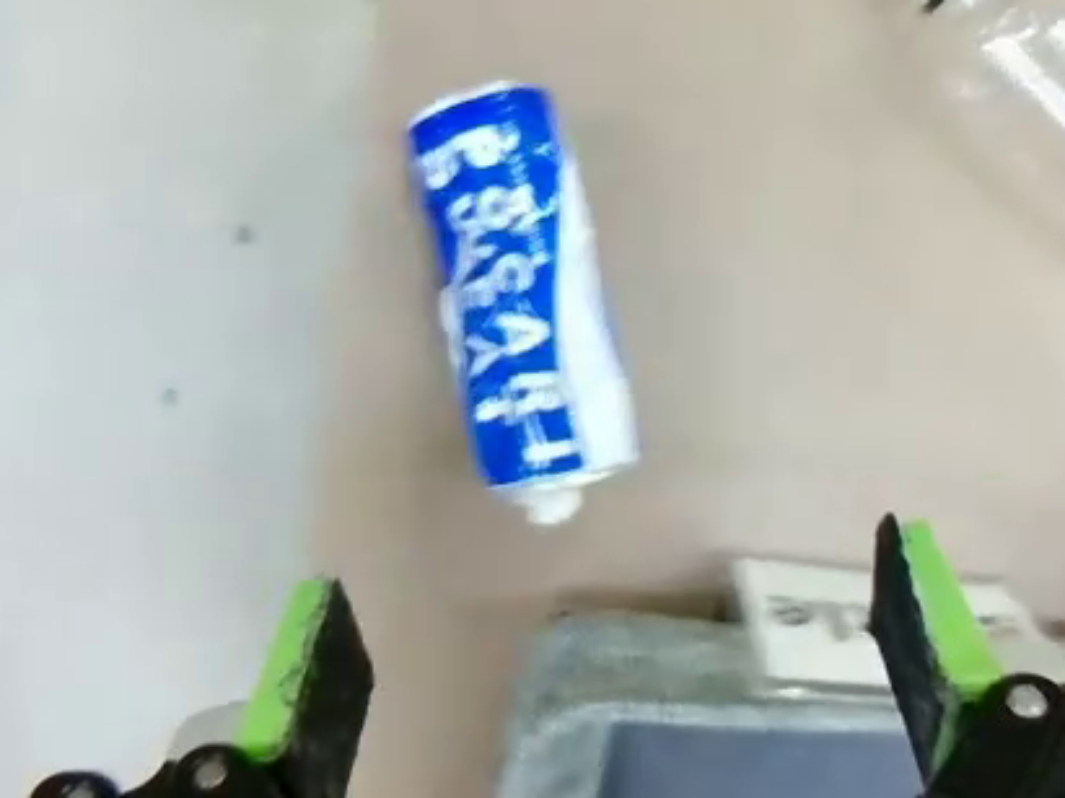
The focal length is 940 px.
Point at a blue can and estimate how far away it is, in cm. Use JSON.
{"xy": [522, 309], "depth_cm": 29.3}
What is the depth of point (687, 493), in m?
0.34
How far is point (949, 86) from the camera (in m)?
0.35
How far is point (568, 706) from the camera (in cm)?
25.7
